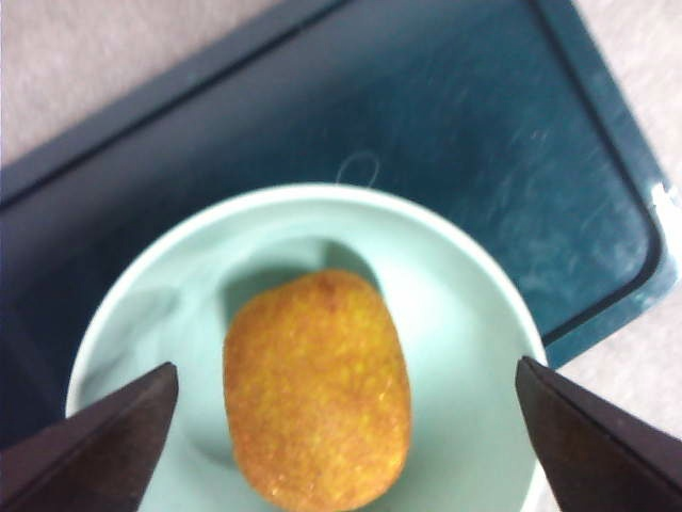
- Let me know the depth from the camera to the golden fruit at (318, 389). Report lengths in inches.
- That's 5.2 inches.
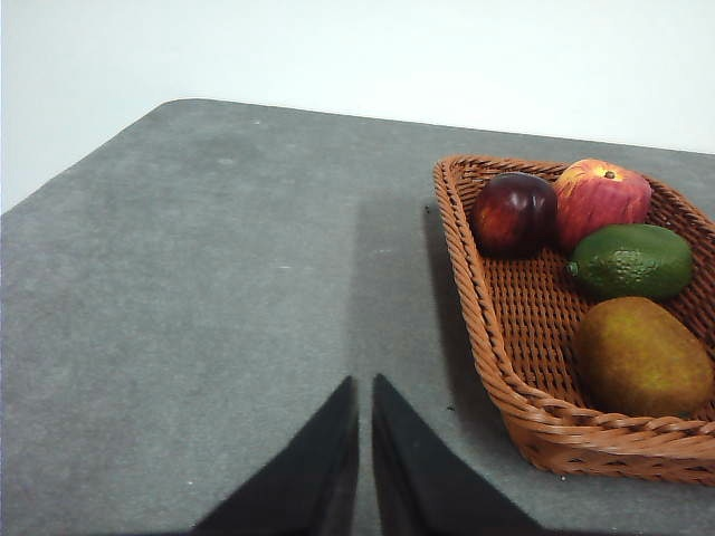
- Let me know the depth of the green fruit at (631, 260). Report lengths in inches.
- That's 12.7 inches.
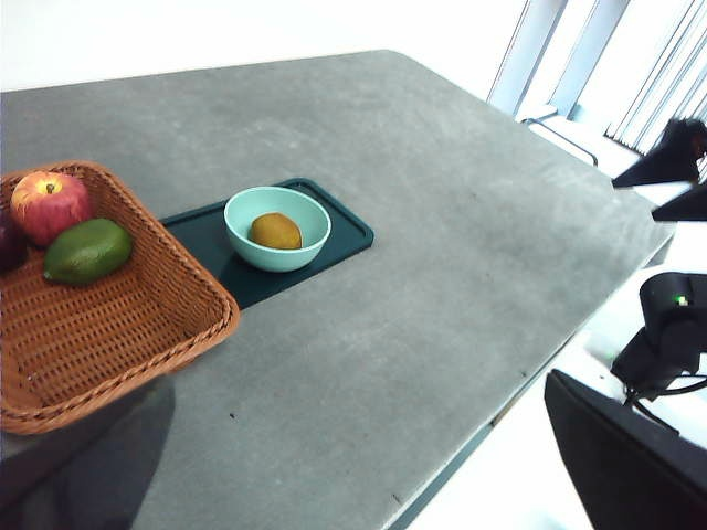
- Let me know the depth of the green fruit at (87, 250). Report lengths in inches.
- That's 18.4 inches.
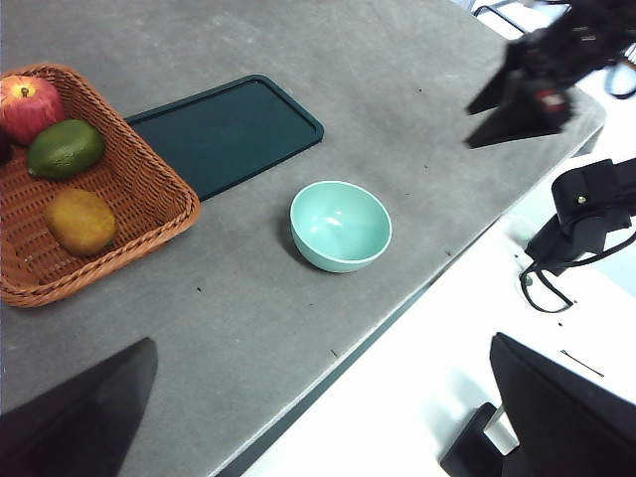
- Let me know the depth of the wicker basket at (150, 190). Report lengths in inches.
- That's 19.4 inches.
